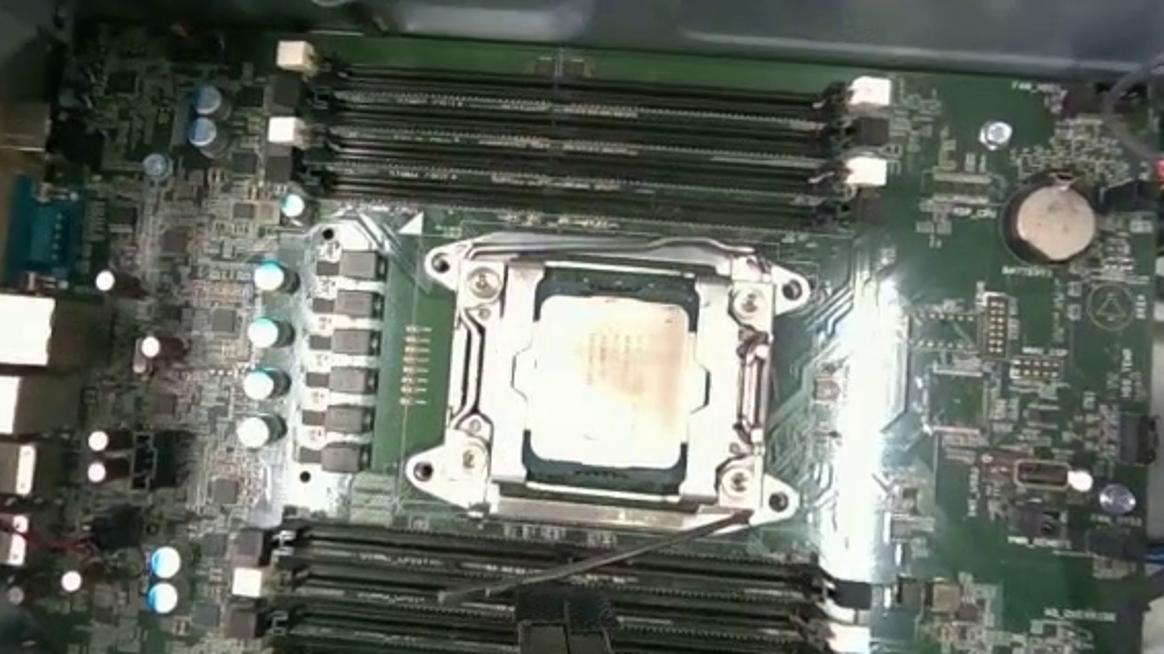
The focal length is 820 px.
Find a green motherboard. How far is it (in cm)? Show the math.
Location: (930, 239)
Opposite edges: (87, 411), (1146, 411)
Span in the image = 1146 - 87 = 1059 px
Real span ≈ 28.7 cm
Distance = focal length × real span / span in the image = 820 × 28.7 / 1059 = 22.2 cm
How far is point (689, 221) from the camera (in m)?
0.221
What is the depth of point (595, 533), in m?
0.217
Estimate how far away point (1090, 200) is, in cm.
21.3
